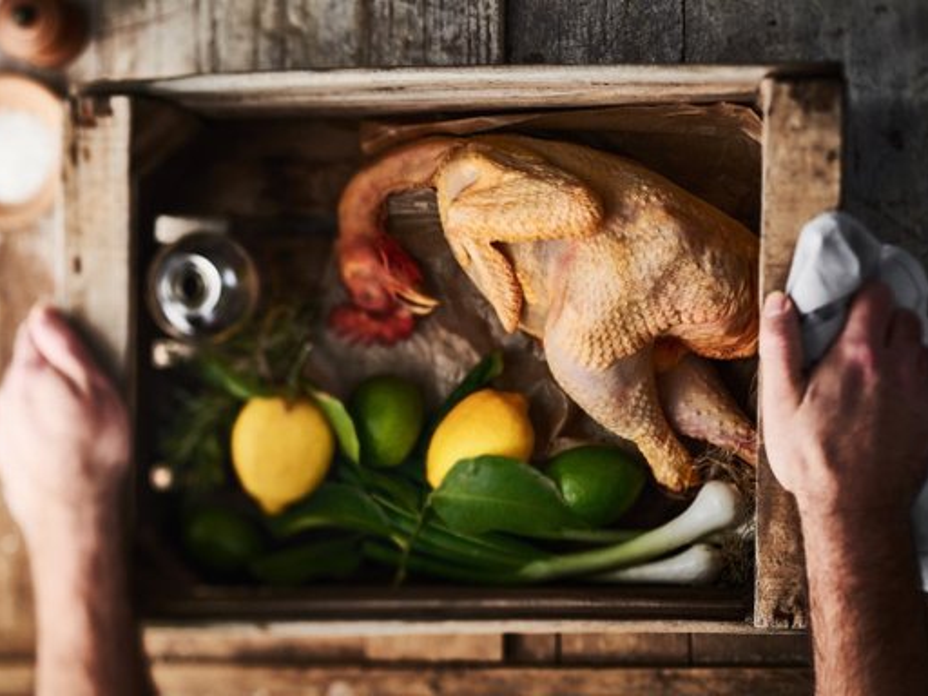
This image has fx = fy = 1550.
quick check: the crate side panel at (x=782, y=222) or the point at (x=321, y=301) closer to cam? Answer in JSON.
Answer: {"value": "crate side panel at (x=782, y=222)"}
Need depth of the green lime at (x=597, y=483) from the camera. (in cm) Round it. Answer in JSON.
Answer: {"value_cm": 101}
Distance of the wooden crate at (x=122, y=251) from the lens? (in cm) Round it. Answer in JSON.
Answer: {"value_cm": 100}
distance from camera to the lemon at (x=280, y=450)? (in cm) Round it. Answer in JSON.
Answer: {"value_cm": 106}
For the log: distance between the green lime at (x=597, y=483) and the wooden plank at (x=459, y=87)? (in cm) Round it. Answer in JSON.
Answer: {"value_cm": 27}
How far does the wooden plank at (x=459, y=87) lie from the point of view of this shot? (in cm) Round it. Answer in JSON.
Answer: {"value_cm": 99}
What is the distance between the point at (x=144, y=135) and the wooden crate at (x=122, y=251), measured point to point? (in cm) Round it. Answer in JSON.
Answer: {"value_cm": 8}
